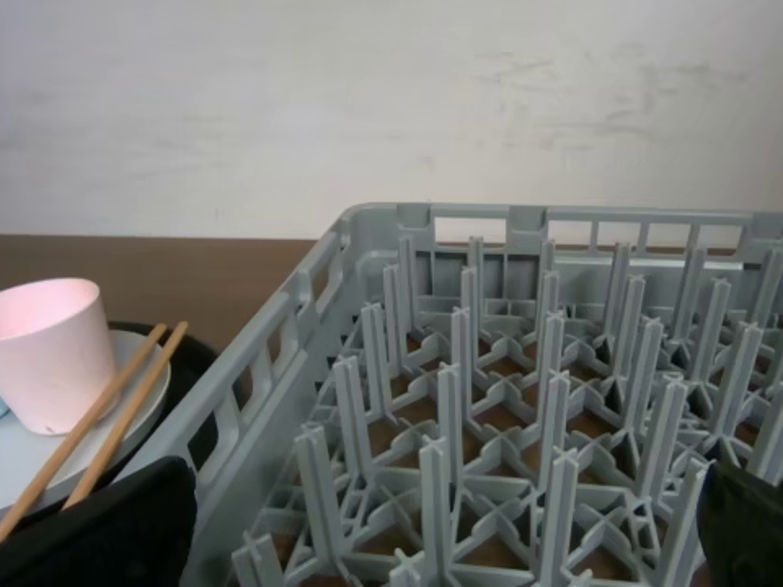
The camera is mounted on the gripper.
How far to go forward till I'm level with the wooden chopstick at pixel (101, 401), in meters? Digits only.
0.202
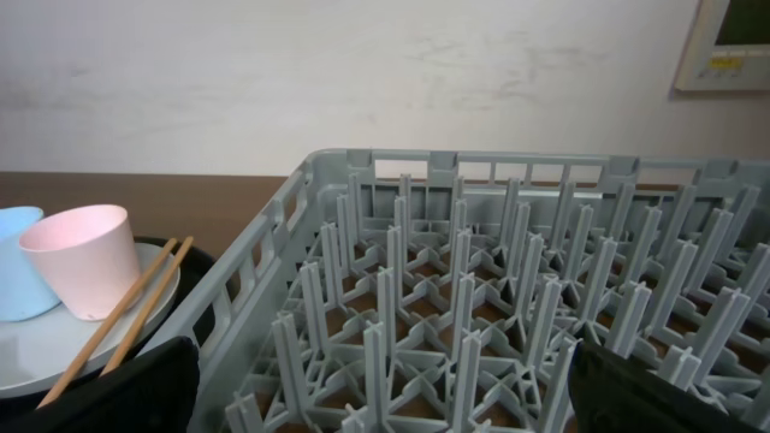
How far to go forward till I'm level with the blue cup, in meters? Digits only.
0.205
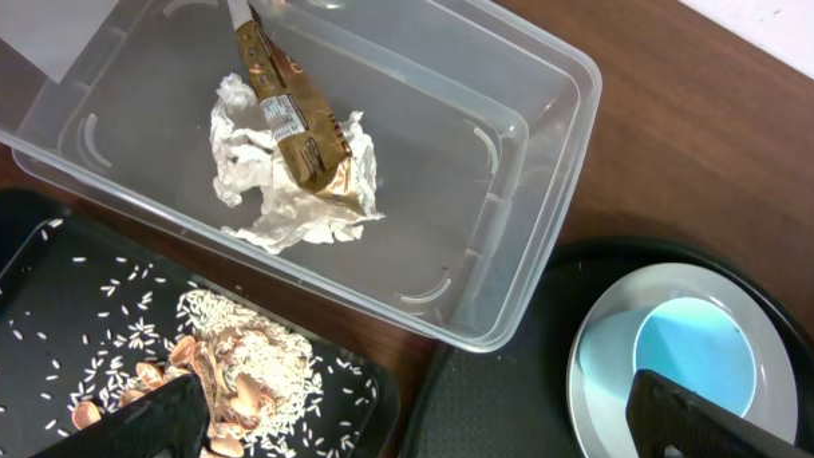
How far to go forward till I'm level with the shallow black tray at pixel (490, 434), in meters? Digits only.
0.145
